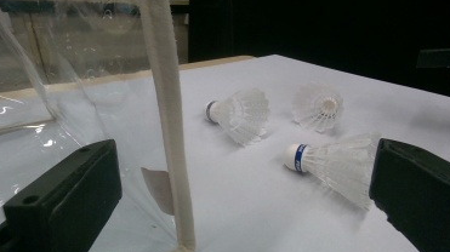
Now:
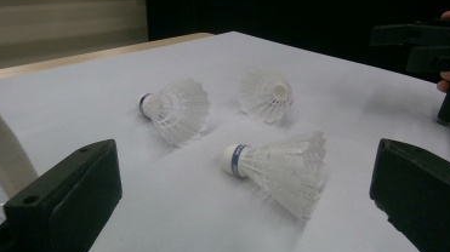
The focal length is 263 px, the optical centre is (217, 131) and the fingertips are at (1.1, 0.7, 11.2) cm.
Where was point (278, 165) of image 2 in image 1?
[340, 161]
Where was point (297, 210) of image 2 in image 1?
[359, 200]
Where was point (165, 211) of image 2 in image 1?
[238, 195]
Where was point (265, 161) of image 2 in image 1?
[327, 157]
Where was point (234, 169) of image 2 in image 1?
[297, 164]
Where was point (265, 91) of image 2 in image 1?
[314, 105]
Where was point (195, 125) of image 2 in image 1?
[255, 129]
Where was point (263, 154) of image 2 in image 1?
[326, 151]
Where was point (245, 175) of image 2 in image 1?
[307, 170]
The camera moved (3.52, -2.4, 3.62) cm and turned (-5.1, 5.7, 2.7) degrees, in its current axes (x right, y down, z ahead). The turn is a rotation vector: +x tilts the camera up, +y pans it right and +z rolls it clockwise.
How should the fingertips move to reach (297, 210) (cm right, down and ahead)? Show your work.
In image 1: (359, 200)
Lens distortion: small
With the camera's turn undone = (359, 200) rotated by (5.1, -5.7, -2.7) degrees = (327, 167)
Shift in y = 167 - 210 = -43 px
Pixels from centre = 167 - 131 = 36 px
Depth = (focal length * move down - pixels from centre * move ahead) / shift = (263 * (-2.4) - 36 * 3.62) / (-43) = (-631.2 - 130.32) / (-43) = -761.52 / (-43) = 17.7 cm
Right of the camera = (x - centre x) * depth / focal length = (297 - 217) * 17.7 / 263 = 5.4 cm
Down from the camera = (y - centre y) * depth / focal length = (210 - 131) * 17.7 / 263 = 5.3 cm
From the fingertips = (right, down, depth) - fingertips = (5.4, 5.3, 17.7) - (1.1, 0.7, 11.2) = (4.3, 4.6, 6.5) cm
Would the fingertips close on that exact spot? no
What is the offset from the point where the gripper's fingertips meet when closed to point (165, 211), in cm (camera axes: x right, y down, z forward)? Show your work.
In image 1: (238, 195)
Lens distortion: small
With the camera's turn undone = (238, 195) rotated by (5.1, -5.7, -2.7) degrees = (214, 170)
Shift in x = 214 - 165 = 49 px
Pixels from centre = 214 - 217 = -3 px
Depth = (focal length * move right - pixels from centre * move ahead) / shift = (263 * 3.52 - (-3) * 3.62) / 49 = (925.76 - (-10.86)) / 49 = 936.62 / 49 = 19.1 cm
Right of the camera = (x - centre x) * depth / focal length = (165 - 217) * 19.1 / 263 = -3.8 cm
Down from the camera = (y - centre y) * depth / focal length = (211 - 131) * 19.1 / 263 = 5.8 cm
From the fingertips = (right, down, depth) - fingertips = (-3.8, 5.8, 19.1) - (1.1, 0.7, 11.2) = (-4.9, 5.1, 7.9) cm
Would the fingertips close on that exact spot? no
